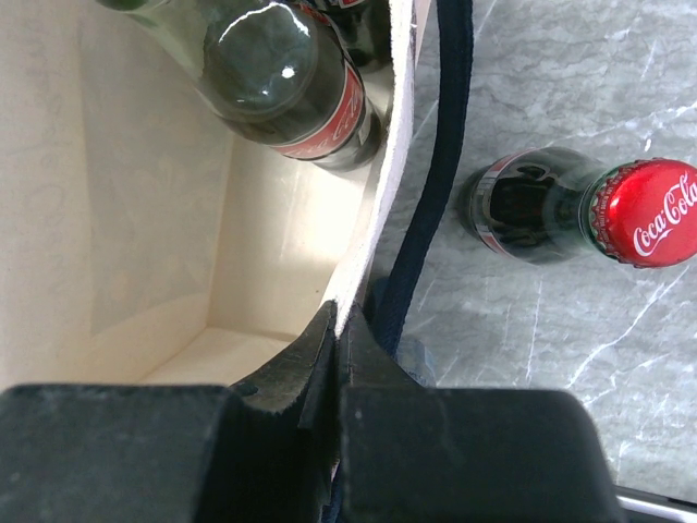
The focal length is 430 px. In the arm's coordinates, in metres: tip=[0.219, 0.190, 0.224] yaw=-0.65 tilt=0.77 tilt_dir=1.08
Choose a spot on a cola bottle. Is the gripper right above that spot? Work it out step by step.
Cola bottle: pixel (542, 206)
Going straight down, the gripper lands at: (394, 251)
Error right in the image ≈ 0.071 m
Error up in the image ≈ 0.037 m
Image right, in the arm's axes = (cos(yaw), sin(yaw)) = (cos(-0.65), sin(-0.65)) = (0.796, -0.605)
Image up, in the arm's axes = (-sin(yaw), cos(yaw)) = (0.605, 0.796)
Move = error right * image right + error up * image up = 0.071 * (0.796, -0.605) + 0.037 * (0.605, 0.796) = (0.079, -0.014) m
New position = tip + move = (0.219, 0.190) + (0.079, -0.014) = (0.298, 0.176) m
Distance to move = sqrt(0.079^2 + (-0.014)^2) = 0.080 m
Lined up (within 0.02 m)? 0.080 >= 0.02, so no
